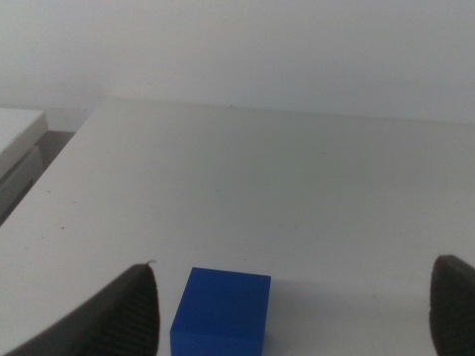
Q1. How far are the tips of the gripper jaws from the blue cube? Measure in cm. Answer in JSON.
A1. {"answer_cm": 15.1}

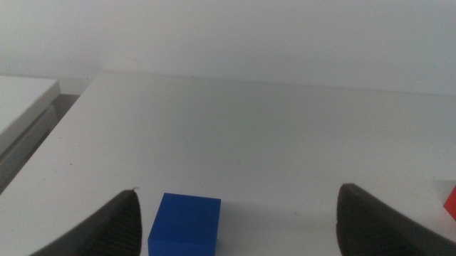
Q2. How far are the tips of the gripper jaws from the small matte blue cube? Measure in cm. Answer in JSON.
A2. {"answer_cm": 15.2}

